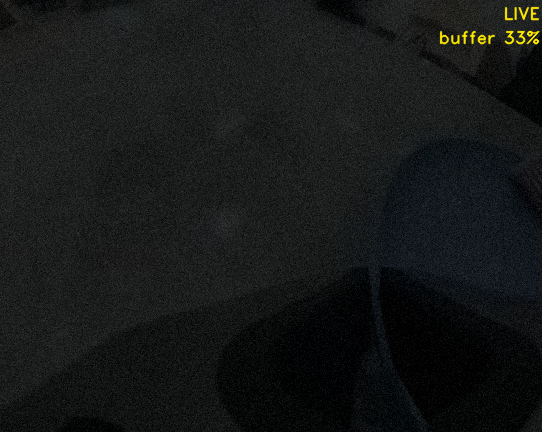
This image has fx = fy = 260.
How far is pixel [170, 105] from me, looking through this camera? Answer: 7.2 inches
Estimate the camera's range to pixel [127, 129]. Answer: 6.5 inches
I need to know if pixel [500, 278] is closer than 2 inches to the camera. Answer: no
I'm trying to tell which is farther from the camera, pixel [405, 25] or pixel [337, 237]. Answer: pixel [405, 25]
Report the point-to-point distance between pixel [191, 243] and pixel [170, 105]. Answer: 4.2 inches
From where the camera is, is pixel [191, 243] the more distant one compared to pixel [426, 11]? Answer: no
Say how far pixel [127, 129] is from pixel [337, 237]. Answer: 5.7 inches
